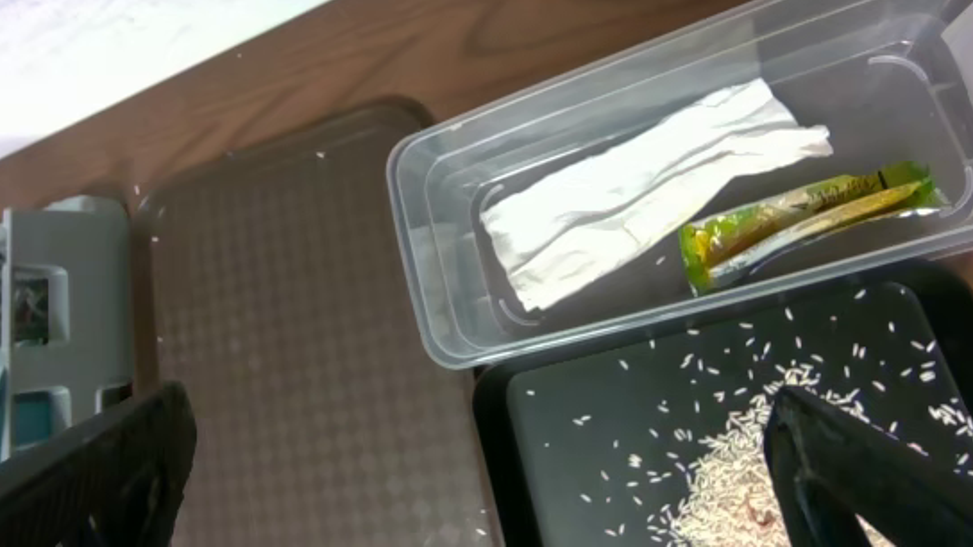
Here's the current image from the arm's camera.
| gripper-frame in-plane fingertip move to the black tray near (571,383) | 2 inches to the right; 7 inches down |
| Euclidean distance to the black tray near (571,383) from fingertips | 12 inches |
